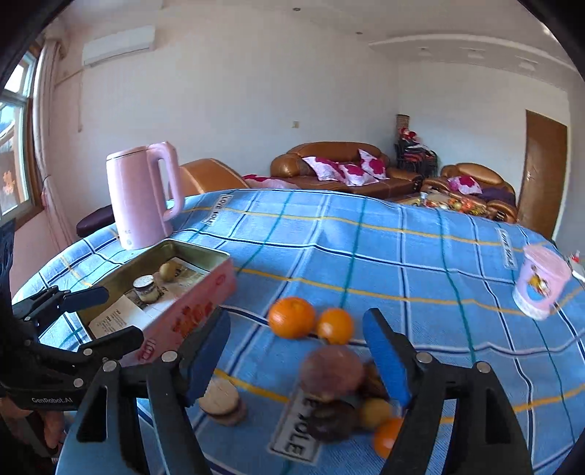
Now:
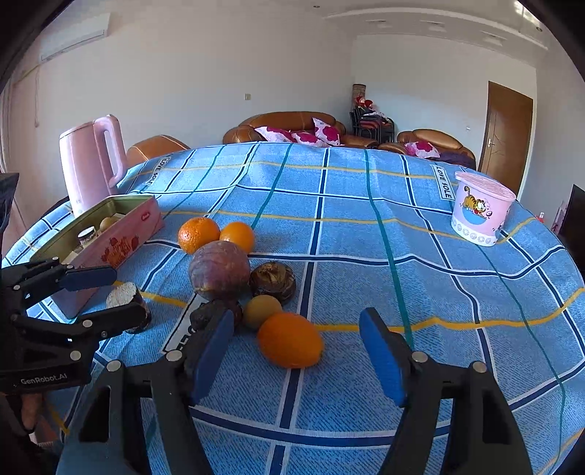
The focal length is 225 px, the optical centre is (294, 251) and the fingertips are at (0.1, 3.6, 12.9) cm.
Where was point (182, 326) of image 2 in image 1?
[288, 424]
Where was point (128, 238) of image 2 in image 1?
[201, 305]
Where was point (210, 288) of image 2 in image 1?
[330, 397]
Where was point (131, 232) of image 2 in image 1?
[205, 298]
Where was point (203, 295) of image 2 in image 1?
[316, 399]
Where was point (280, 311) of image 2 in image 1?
[392, 415]
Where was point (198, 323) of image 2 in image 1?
[320, 433]
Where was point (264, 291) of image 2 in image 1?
[375, 394]
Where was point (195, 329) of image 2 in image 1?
[313, 436]
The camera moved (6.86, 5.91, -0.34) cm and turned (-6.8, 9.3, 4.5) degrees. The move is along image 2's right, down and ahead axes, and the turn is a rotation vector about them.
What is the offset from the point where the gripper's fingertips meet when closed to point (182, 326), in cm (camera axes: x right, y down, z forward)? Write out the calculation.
Match in image 1: (288, 424)
Lens distortion: too large to triangulate
Depth ≈ 15.1 cm
Right of the camera ≈ -8.6 cm
Down from the camera ≈ 5.8 cm
Offset = (right, down, depth) − fingertips = (-8.6, 5.8, 15.1) − (0.1, 3.6, 12.9) = (-8.7, 2.2, 2.2) cm
Between the fingers? no
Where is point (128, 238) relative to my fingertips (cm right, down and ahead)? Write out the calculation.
Match in image 1: (201, 305)
Lens distortion: too large to triangulate
Depth ≈ 22.1 cm
Right of the camera ≈ -20.6 cm
Down from the camera ≈ -1.7 cm
Offset = (right, down, depth) − fingertips = (-20.6, -1.7, 22.1) − (0.1, 3.6, 12.9) = (-20.7, -5.3, 9.2) cm
Between the fingers? no
